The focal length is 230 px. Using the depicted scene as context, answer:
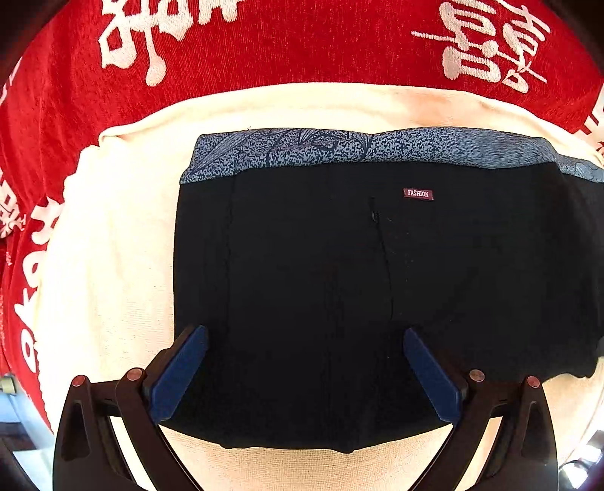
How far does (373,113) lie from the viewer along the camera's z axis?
0.490 feet

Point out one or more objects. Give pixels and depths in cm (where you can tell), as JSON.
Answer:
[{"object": "cream cloth", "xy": [113, 246]}, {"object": "blue patterned waistband", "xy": [340, 149], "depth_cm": 13.2}]

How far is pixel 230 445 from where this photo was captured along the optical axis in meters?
0.09

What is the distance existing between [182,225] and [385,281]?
4.84 inches

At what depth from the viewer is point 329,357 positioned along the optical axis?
0.11m

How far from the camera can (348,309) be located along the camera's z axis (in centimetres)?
11.2

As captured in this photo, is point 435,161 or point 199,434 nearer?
point 199,434

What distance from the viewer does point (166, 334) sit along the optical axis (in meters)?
0.12

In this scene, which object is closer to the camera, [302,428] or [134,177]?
[302,428]

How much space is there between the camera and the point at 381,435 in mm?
91

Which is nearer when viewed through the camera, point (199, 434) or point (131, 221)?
point (199, 434)

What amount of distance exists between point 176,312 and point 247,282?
0.05 metres

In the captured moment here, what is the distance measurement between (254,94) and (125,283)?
176mm

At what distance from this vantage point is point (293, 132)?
13.5 centimetres

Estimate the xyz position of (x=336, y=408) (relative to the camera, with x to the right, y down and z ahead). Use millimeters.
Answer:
(18, 77, 97)

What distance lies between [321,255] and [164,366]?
3.54 inches

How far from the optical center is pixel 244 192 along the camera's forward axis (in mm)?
132

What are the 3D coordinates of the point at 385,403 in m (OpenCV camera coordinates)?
(0.044, 0.077, 0.096)
